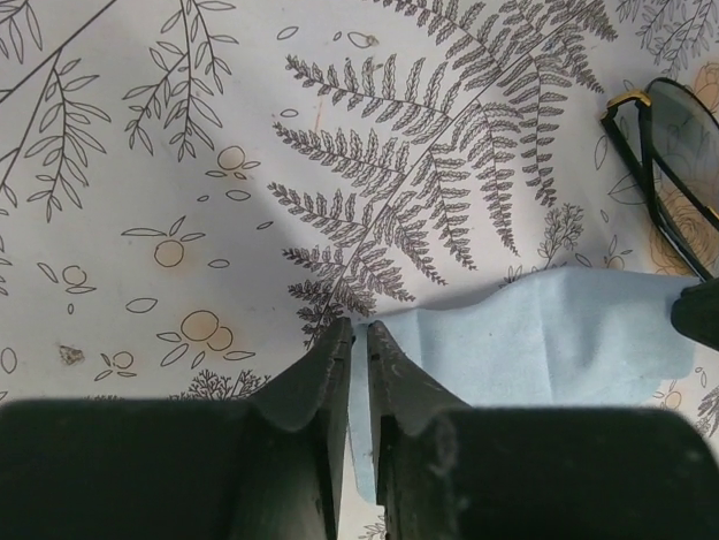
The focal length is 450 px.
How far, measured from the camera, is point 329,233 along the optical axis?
14.6cm

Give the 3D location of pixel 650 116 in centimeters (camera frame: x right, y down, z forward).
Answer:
(10.1, -5.3, 15.4)

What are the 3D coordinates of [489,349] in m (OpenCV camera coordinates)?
(0.048, 0.030, 0.166)

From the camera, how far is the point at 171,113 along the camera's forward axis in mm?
128

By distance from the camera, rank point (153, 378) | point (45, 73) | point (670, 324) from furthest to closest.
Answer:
point (670, 324), point (153, 378), point (45, 73)

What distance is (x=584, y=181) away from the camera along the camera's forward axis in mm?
168

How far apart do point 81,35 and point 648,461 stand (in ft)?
0.491

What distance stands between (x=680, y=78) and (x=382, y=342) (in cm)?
15.9

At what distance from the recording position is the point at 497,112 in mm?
154

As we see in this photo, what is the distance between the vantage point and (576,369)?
0.173m

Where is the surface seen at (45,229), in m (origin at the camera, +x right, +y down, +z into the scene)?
(-0.087, -0.011, 0.124)

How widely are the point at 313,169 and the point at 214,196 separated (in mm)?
31

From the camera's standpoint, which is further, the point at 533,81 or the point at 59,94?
the point at 533,81

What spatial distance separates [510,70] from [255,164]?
0.092 m

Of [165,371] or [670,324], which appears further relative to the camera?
[670,324]

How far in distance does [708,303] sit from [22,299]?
202 mm

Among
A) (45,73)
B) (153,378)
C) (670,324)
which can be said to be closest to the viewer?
(45,73)

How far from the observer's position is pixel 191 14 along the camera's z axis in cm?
12.5

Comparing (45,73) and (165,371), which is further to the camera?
(165,371)

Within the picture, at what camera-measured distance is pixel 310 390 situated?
0.088 meters

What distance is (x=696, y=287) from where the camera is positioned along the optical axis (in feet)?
0.468

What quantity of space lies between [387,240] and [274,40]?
70 millimetres

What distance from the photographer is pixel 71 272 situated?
128 mm
